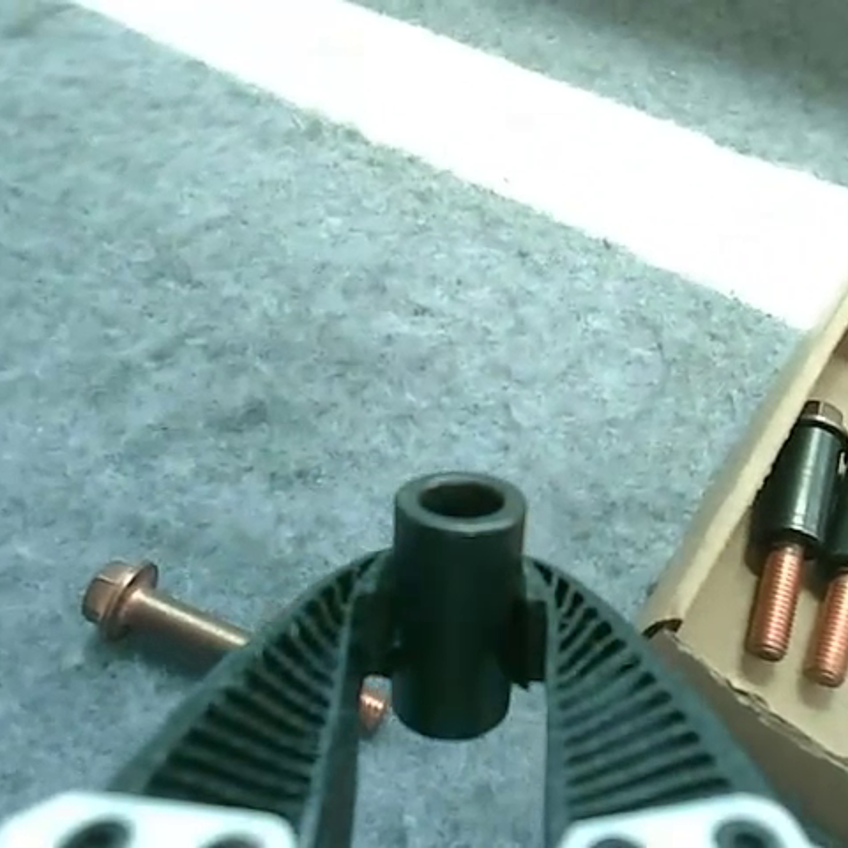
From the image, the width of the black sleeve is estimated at 0.018 m.
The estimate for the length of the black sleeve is 0.038 m.
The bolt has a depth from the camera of 0.187 m.
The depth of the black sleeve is 0.104 m.
